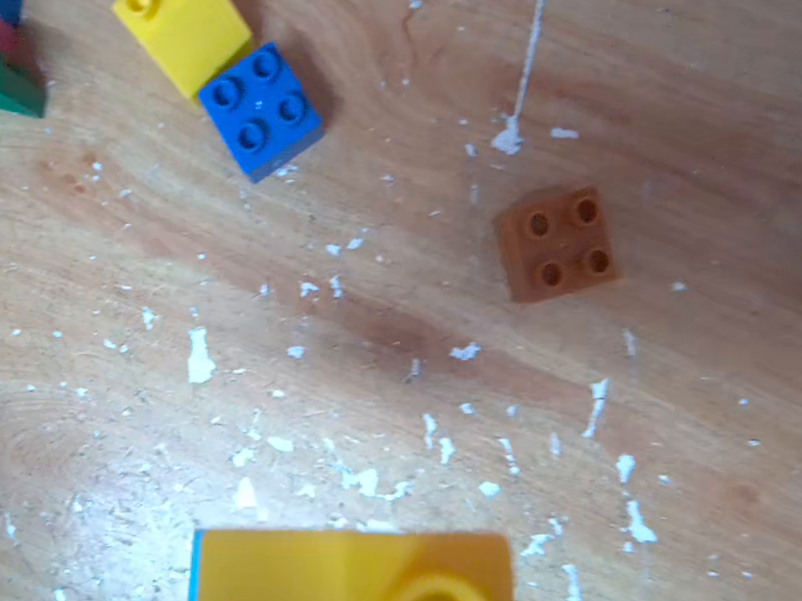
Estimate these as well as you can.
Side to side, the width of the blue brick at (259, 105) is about 3.2 cm.
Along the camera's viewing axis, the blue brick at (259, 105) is 19.4 cm out.
